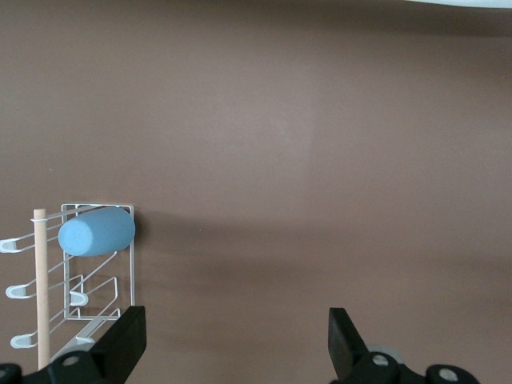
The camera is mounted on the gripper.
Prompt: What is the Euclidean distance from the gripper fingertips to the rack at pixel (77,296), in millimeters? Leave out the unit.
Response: 395

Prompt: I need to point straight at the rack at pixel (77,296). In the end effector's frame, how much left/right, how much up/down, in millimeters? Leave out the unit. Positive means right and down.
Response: -257, 111

